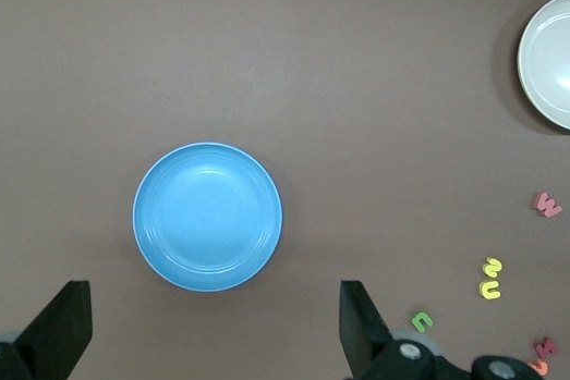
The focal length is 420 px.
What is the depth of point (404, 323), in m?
0.58
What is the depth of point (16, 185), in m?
0.58
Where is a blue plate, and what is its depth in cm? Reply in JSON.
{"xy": [207, 206], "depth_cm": 57.7}
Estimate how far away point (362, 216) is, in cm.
58.5
